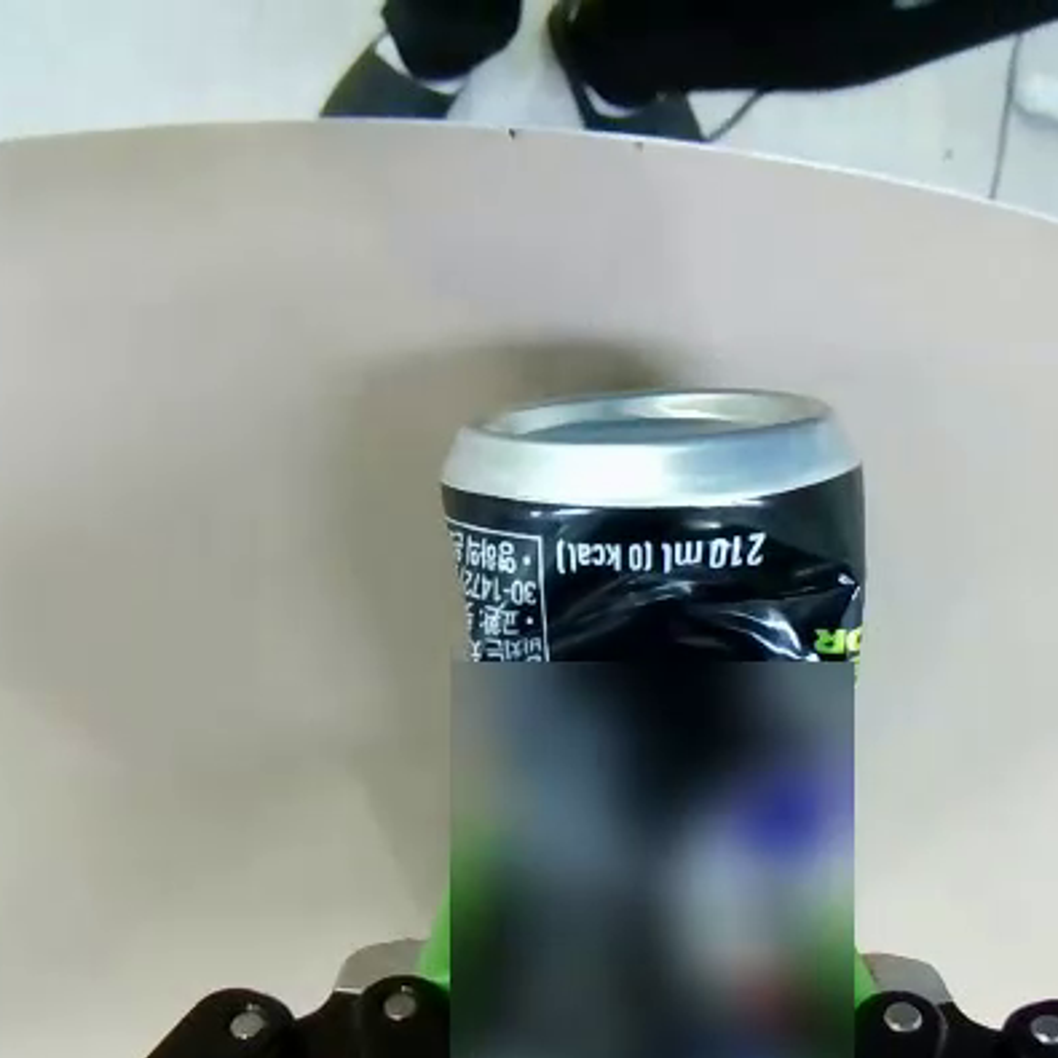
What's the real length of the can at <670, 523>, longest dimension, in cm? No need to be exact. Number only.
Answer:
5
